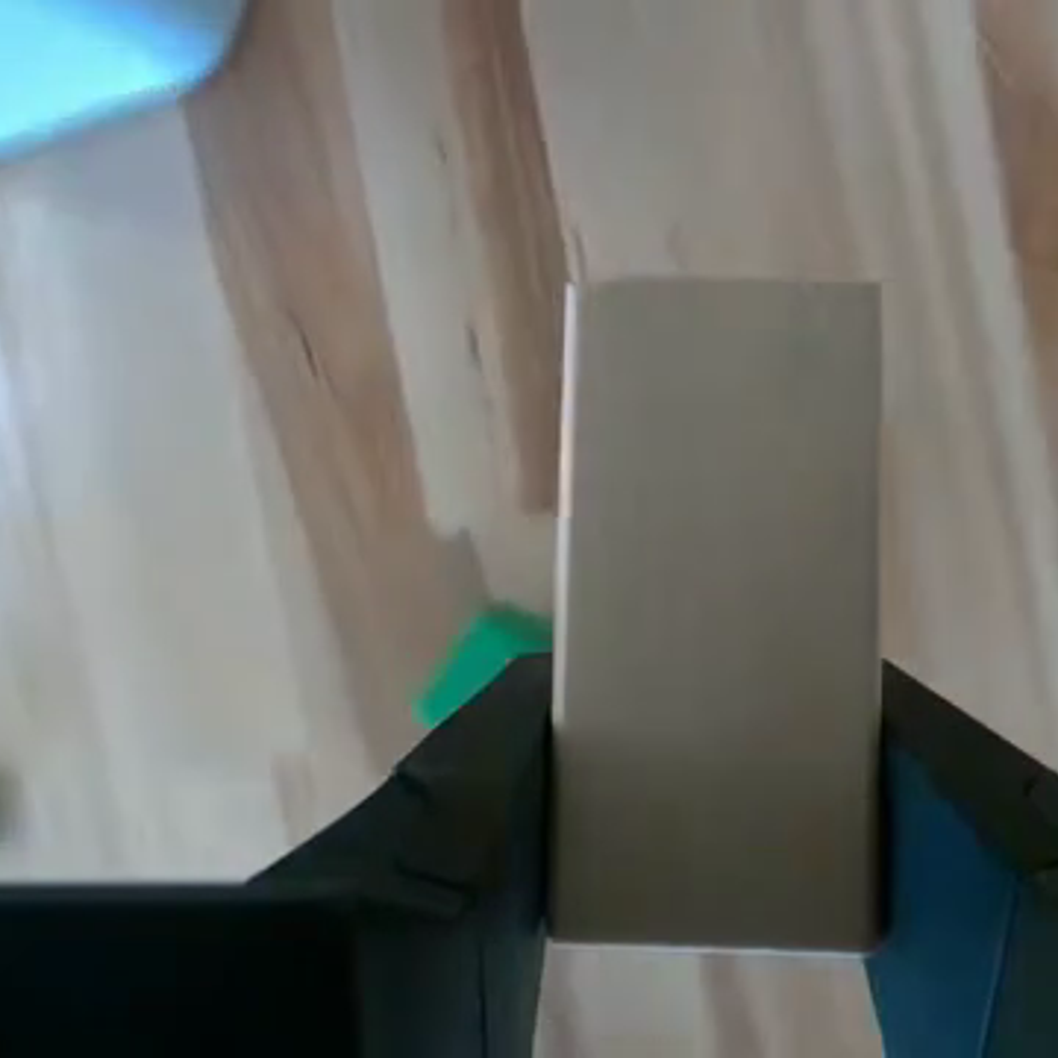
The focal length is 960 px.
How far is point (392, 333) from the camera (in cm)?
22.2
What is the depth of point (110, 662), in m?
0.25
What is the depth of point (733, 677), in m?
0.09
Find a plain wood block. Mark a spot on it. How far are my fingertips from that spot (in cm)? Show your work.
Where the fingertips would meet: pixel (694, 704), depth ≈ 11.0 cm
Plain wood block: pixel (721, 471), depth ≈ 8.7 cm
Forward = object depth − fingertip depth = 8.7 − 11.0 = -2.3 cm
Right of the fingertips ≈ 0.0 cm
Down from the fingertips ≈ -2.5 cm
Distance = √(forward² + right² + down²) = √((-2.3)² + 0.0² + (-2.5)²) = 3.4 cm
